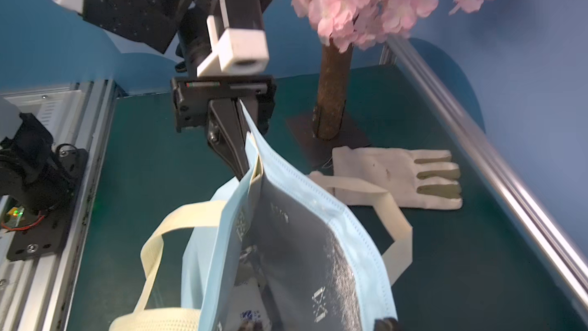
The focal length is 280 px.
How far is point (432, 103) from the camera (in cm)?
63.1
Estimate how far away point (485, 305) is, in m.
0.42
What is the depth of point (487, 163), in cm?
51.4
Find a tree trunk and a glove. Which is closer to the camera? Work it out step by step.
Tree trunk: at (335, 63), depth ≈ 46.1 cm
Glove: at (417, 175), depth ≈ 55.1 cm
Depths: 46.1 < 55.1
Answer: tree trunk
